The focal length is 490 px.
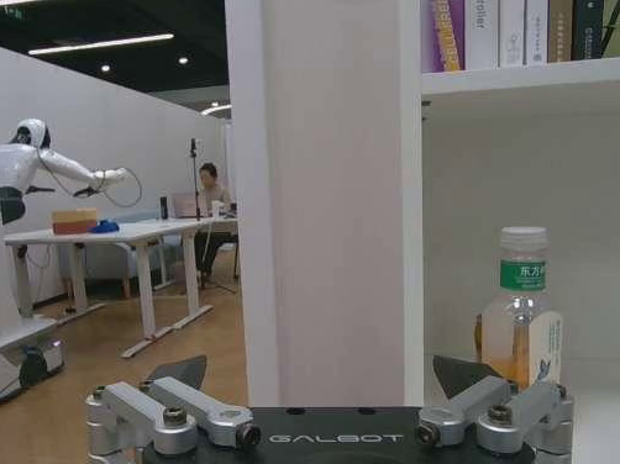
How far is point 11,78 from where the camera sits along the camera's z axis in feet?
13.81

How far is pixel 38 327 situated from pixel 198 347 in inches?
36.80

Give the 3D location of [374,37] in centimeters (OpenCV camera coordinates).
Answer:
(8.8, -26.6, 67.6)

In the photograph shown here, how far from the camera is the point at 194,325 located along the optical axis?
3.56m

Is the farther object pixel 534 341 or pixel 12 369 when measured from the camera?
pixel 12 369

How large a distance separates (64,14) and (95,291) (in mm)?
4373

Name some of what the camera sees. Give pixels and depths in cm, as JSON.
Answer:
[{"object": "shelf post", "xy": [320, 173], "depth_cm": 71.1}, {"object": "bottle", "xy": [520, 322], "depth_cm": 44.5}]

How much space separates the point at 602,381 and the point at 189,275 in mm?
3364

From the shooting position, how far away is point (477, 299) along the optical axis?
671 millimetres

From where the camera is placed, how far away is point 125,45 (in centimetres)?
680.5

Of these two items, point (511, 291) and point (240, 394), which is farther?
point (240, 394)

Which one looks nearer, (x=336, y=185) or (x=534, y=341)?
(x=534, y=341)

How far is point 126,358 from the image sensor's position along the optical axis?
9.393 ft

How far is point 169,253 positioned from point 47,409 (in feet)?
10.36

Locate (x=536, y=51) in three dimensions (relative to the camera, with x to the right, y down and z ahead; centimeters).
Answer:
(21.0, -16.8, 46.1)

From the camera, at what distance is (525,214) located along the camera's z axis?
0.65 m

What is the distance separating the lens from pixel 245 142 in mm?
715

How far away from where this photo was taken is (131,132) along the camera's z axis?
5.90 m
